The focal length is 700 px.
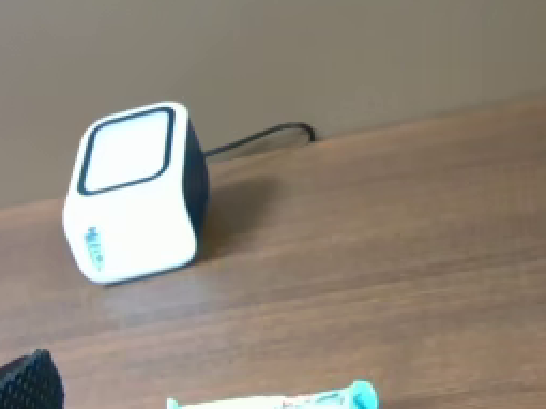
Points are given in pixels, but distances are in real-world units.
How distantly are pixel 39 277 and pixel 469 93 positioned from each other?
15.12 inches

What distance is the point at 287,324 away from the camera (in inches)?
16.87

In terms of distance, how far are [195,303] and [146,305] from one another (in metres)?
0.039

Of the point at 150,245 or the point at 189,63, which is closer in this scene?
the point at 150,245

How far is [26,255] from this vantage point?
62.7 cm

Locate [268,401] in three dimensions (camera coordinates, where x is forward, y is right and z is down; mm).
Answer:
(313, 0, 84)

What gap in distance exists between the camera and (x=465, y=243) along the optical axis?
43.6 centimetres

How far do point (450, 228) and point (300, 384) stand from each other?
5.86 inches

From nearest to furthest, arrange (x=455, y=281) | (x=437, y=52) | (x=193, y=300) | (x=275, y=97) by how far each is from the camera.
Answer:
1. (x=455, y=281)
2. (x=193, y=300)
3. (x=437, y=52)
4. (x=275, y=97)

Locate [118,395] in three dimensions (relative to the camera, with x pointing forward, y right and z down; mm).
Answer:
(428, -84, 107)

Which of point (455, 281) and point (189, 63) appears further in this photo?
point (189, 63)

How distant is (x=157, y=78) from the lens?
0.638 meters

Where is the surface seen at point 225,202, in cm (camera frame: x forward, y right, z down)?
(59.5, -3.6, -0.3)

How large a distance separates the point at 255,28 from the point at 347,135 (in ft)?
0.415

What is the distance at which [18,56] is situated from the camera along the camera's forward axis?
2.131 feet

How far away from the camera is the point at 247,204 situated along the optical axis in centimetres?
57.8

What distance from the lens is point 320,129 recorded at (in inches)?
25.14

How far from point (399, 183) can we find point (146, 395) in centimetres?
23.3

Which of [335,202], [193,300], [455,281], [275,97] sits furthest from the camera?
[275,97]

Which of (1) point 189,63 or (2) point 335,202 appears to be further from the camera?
(1) point 189,63

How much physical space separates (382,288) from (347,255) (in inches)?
1.91

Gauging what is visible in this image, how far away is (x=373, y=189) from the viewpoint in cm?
53.2

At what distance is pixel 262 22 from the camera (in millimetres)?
593
